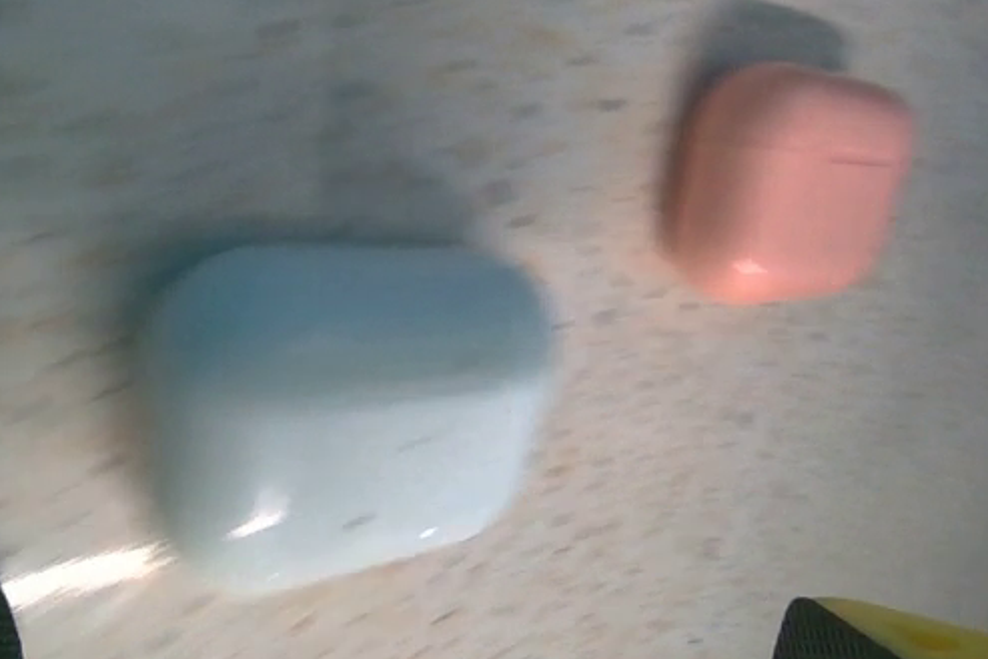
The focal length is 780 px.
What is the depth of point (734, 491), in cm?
20.4
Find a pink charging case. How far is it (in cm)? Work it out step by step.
Position in the image: (788, 177)
Edges: (758, 302), (805, 67)
Size in pixels = √((805 − 758)² + (302 − 67)²) = 240 px
Physical size ≈ 4.2 cm
Depth = focal length × physical size / size in pixels = 780 × 4.2 / 240 = 13.7 cm
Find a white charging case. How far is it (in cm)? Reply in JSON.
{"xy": [343, 411], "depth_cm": 9.0}
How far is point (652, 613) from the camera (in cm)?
19.7
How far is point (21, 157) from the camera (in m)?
0.081
